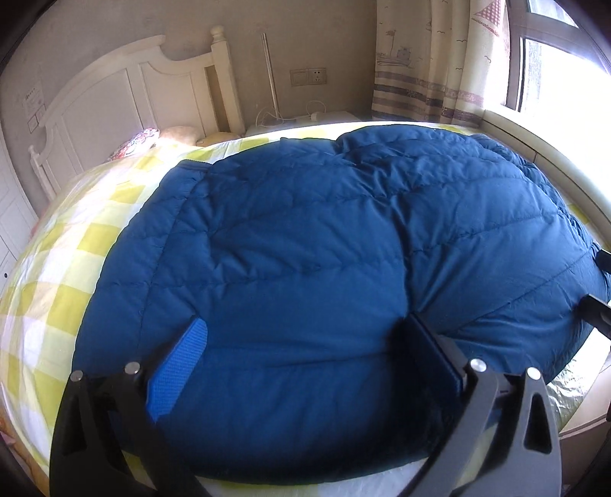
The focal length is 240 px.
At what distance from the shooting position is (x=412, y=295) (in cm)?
11.1

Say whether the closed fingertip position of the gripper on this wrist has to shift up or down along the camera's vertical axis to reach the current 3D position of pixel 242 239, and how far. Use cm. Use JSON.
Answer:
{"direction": "up", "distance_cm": 4.3}

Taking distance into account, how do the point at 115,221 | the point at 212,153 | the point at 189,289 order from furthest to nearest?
the point at 212,153, the point at 115,221, the point at 189,289

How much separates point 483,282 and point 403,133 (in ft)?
0.64

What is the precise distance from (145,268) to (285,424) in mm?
131

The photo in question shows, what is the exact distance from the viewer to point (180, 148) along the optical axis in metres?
0.45

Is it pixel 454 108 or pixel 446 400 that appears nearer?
pixel 446 400

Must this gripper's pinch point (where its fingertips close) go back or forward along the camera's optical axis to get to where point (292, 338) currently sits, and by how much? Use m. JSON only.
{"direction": "back", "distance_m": 0.027}

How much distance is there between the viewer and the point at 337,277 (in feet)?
0.39

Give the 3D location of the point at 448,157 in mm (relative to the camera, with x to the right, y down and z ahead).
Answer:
(126, -83, 168)

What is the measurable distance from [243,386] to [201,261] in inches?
3.14

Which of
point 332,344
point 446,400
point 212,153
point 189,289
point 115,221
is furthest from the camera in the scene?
point 212,153

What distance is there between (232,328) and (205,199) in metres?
0.12

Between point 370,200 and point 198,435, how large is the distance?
163 millimetres

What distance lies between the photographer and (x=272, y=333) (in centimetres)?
10.6

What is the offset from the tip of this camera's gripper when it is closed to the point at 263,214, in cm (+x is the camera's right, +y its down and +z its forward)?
(-2.7, -6.0, 2.4)

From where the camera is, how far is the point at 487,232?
0.381 ft

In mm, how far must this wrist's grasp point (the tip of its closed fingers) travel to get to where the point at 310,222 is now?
54

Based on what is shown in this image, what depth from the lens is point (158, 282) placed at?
0.420 ft

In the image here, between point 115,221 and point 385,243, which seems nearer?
point 385,243

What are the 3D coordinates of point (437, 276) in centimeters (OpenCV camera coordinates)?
(7.1, 1.3, 11.2)

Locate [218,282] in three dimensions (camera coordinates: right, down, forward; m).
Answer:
(-0.048, 0.017, 0.126)

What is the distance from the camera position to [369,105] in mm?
1032

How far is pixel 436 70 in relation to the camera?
0.51m

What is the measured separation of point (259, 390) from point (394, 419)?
61 millimetres

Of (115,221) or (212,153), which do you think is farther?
(212,153)

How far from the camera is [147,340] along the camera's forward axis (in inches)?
4.01
